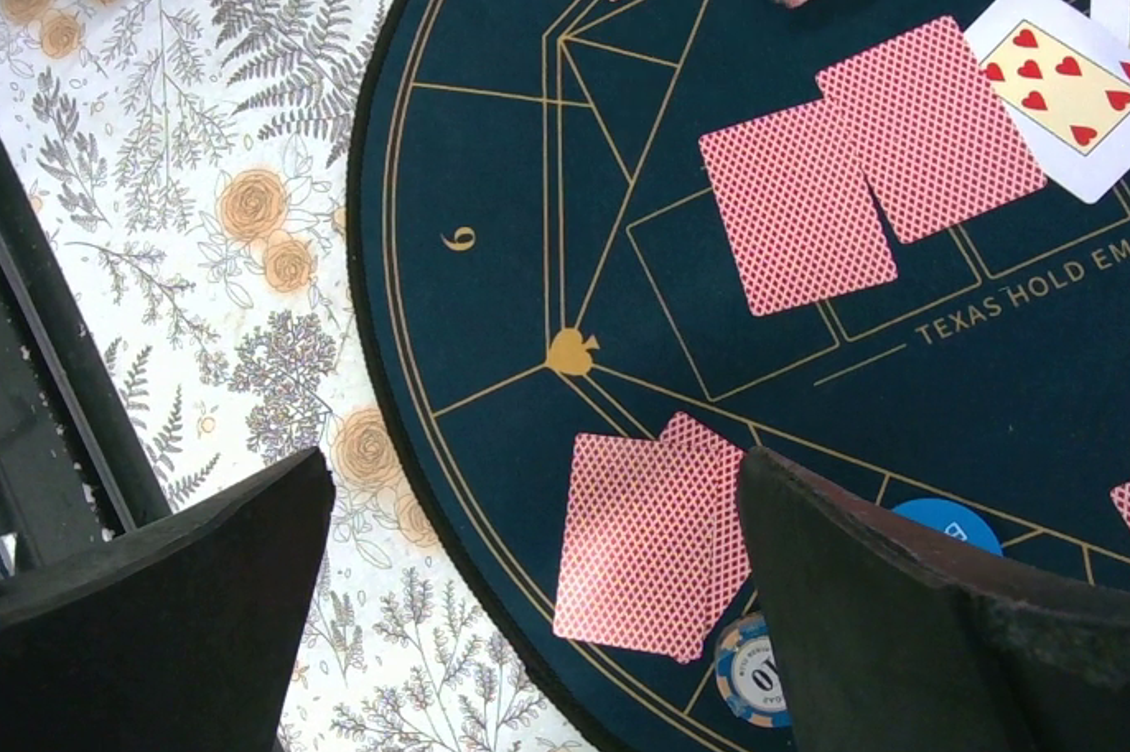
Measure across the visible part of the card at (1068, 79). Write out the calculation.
True size ≈ 5.3 cm
Edges: (1021, 129), (1110, 36)
Size in the image = √((1110 − 1021)² + (129 − 36)²) = 129 px
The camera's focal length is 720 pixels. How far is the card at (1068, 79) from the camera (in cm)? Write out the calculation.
Depth = focal length × true size / size in the image = 720 × 5.3 / 129 = 29.6 cm
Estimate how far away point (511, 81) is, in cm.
34.9
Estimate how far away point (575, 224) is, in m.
0.333
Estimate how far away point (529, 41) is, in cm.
35.0
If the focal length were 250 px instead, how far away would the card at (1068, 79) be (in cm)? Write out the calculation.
Depth = focal length × true size / size in the image = 250 × 5.3 / 129 = 10.3 cm
